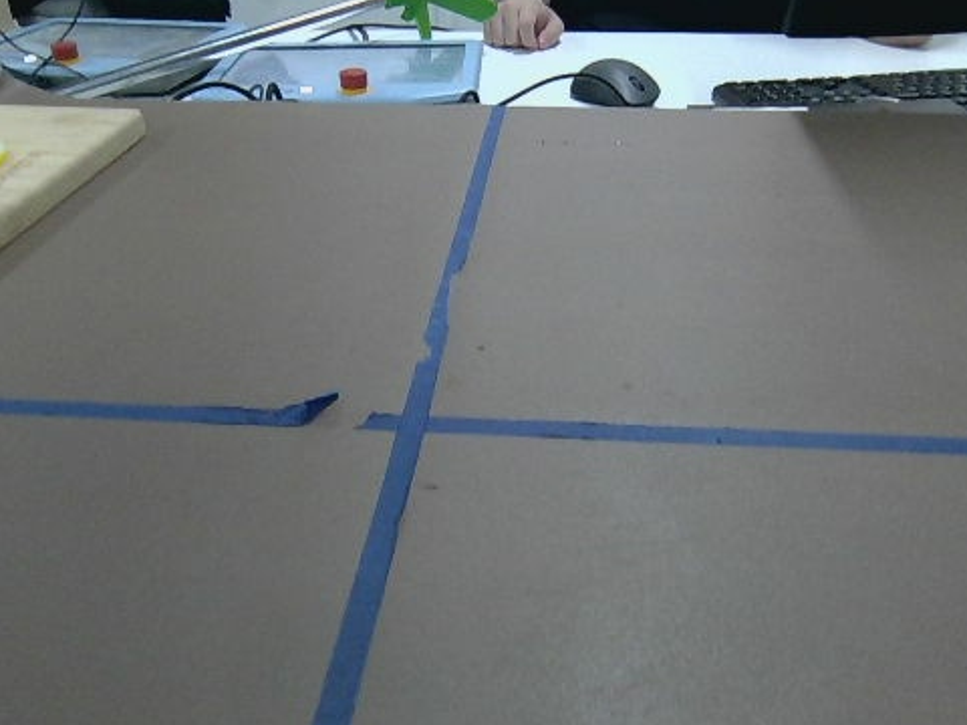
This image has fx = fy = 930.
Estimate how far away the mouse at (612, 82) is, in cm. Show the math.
Real span ≈ 9.0 cm
Edge pixels: (573, 82), (655, 82)
Span in pixels = 655 − 573 = 82 px
Distance from the camera = focal length × real span / span in pixels = 930 × 9.0 / 82 = 102.1 cm
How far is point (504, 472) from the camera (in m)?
0.329
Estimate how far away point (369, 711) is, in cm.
24.6
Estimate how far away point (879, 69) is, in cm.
112.0
